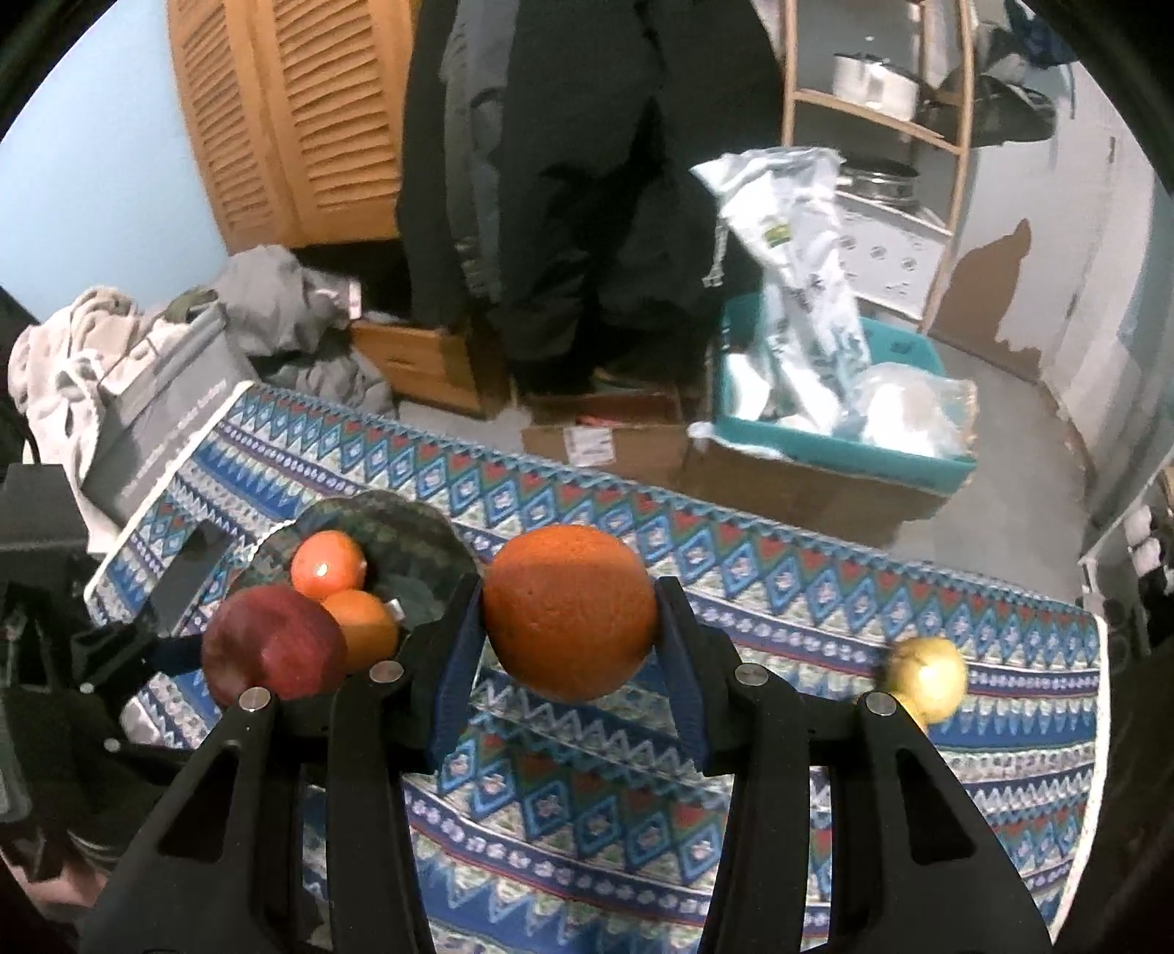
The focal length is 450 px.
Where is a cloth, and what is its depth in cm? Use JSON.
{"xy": [580, 816], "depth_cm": 21.7}
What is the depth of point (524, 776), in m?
0.228
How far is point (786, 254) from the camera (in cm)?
39.6
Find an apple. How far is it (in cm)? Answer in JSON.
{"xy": [271, 637], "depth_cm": 14.7}
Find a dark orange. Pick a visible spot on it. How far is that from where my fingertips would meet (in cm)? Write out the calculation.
Where the fingertips would meet: pixel (571, 599), depth: about 12.9 cm
Dark orange: pixel (569, 594), depth: about 9.5 cm
Forward = object depth - fingertip depth = 9.5 - 12.9 = -3.4 cm
Right of the fingertips: about -0.1 cm
Down from the fingertips: about -1.1 cm
Distance = sqrt(forward^2 + right^2 + down^2) = sqrt((-3.4)^2 + (-0.1)^2 + (-1.1)^2) = 3.6 cm
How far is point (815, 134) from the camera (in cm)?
58.2
